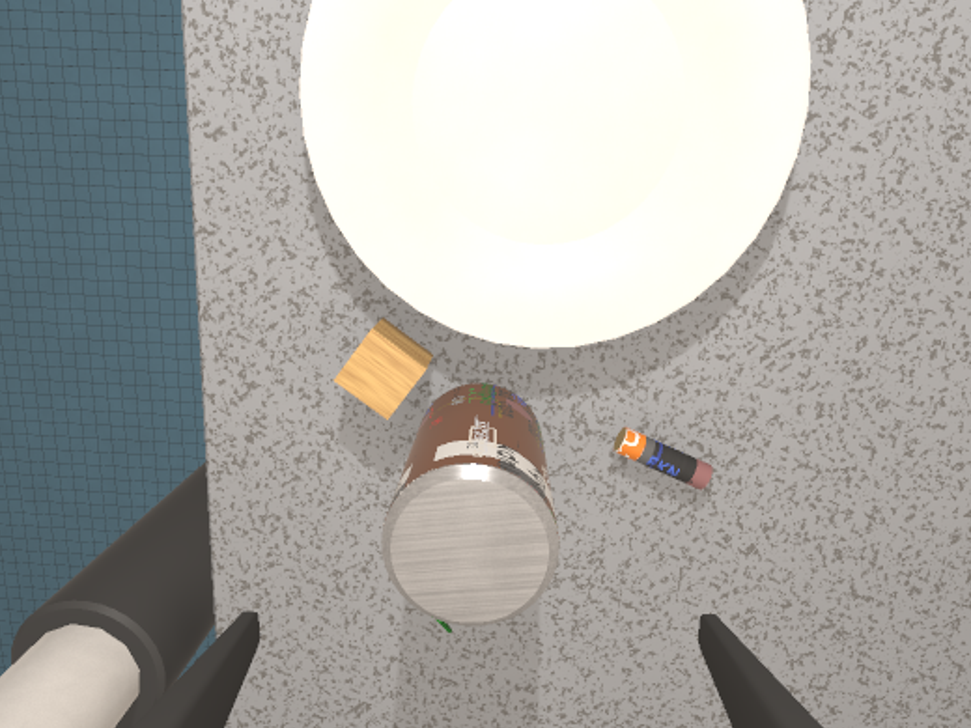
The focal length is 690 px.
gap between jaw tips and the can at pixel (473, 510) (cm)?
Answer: Roughly 9.9cm.
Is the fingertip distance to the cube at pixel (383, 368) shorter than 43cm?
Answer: Yep
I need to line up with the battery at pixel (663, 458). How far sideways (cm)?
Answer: 9.5cm right, approximately.
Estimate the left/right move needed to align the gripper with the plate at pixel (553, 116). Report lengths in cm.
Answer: Just about 3.5cm right.
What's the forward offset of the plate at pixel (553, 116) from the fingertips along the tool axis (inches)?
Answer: 8.4in from the fingertips.
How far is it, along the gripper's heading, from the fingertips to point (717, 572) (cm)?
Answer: Approx. 21.5cm.
